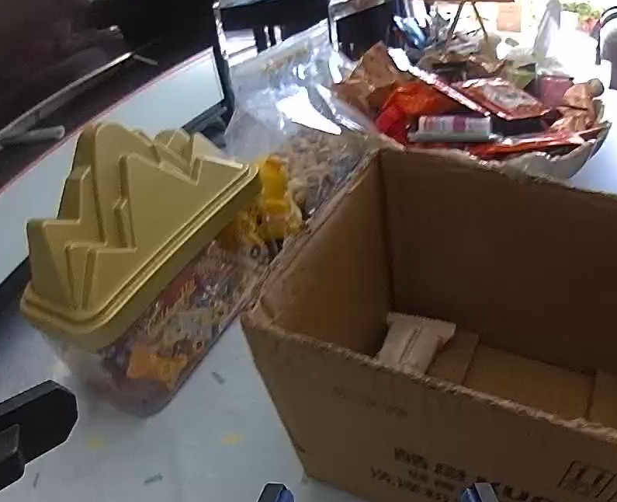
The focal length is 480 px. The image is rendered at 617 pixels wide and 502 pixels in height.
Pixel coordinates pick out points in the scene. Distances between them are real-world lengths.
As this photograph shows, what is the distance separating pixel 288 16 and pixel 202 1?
0.54 m

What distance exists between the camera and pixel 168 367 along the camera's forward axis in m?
0.34

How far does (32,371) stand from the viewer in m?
1.00

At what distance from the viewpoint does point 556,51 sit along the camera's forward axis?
0.62m

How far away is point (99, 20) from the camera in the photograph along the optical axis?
1.61 metres

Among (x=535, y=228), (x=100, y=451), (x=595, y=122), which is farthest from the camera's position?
(x=595, y=122)

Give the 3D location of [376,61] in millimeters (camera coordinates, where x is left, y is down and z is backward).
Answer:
(-66, -211, -495)

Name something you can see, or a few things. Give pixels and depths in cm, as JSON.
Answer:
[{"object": "open cardboard box", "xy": [526, 493], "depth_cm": 15.6}, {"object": "white packet", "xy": [410, 341], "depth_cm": 29.8}, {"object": "gold lid", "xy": [130, 244], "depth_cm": 31.5}]

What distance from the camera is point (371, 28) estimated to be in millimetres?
2226

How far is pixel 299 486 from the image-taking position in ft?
0.89

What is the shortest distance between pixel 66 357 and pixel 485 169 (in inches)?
12.99

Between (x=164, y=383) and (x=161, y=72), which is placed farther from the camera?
(x=161, y=72)

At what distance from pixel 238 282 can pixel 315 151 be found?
7.85 inches

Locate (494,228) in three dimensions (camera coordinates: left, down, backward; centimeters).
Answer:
(-10.6, -1.6, -26.2)

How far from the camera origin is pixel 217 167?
376mm

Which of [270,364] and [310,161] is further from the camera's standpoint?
[310,161]

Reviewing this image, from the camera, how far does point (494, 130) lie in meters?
0.41

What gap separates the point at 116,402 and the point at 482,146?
368 millimetres
